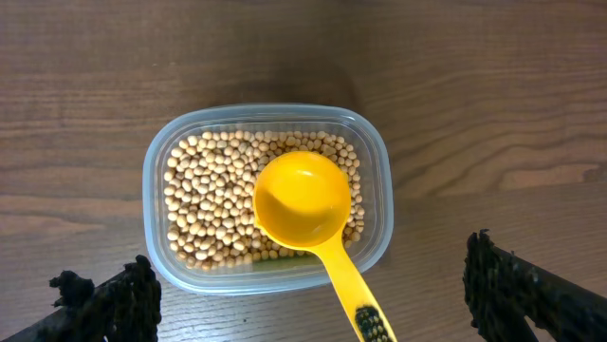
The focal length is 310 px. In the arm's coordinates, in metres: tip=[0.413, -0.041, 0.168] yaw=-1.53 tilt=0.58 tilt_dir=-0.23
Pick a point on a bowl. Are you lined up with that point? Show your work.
Bowl: at (283, 275)
Where the gripper would land: (269, 240)
Error right in the image ~ 0.008 m
Error up in the image ~ -0.020 m
Image right, in the arm's axes = (cos(yaw), sin(yaw)) = (cos(-1.53), sin(-1.53)) = (0.041, -0.999)
Image up, in the arm's axes = (-sin(yaw), cos(yaw)) = (0.999, 0.041)
Move = error right * image right + error up * image up = 0.008 * (0.041, -0.999) + (-0.020) * (0.999, 0.041) = (-0.020, -0.009) m
Target = tip + move = (0.413, -0.041) + (-0.020, -0.009) = (0.393, -0.050) m
Length of the move = sqrt((-0.020)**2 + (-0.009)**2) = 0.022 m
Lined up (within 0.02 m)? 0.022 >= 0.02, so no
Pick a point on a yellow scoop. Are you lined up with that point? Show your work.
Yellow scoop: at (302, 189)
Where the gripper would land: (269, 240)
Error right in the image ~ 0.020 m
Error up in the image ~ 0.036 m
Image right, in the arm's axes = (cos(yaw), sin(yaw)) = (cos(-1.53), sin(-1.53)) = (0.041, -0.999)
Image up, in the arm's axes = (-sin(yaw), cos(yaw)) = (0.999, 0.041)
Move = error right * image right + error up * image up = 0.020 * (0.041, -0.999) + 0.036 * (0.999, 0.041) = (0.037, -0.019) m
Target = tip + move = (0.413, -0.041) + (0.037, -0.019) = (0.450, -0.060) m
Length of the move = sqrt(0.037**2 + (-0.019)**2) = 0.042 m
Lined up (within 0.02 m)? 0.042 >= 0.02, so no
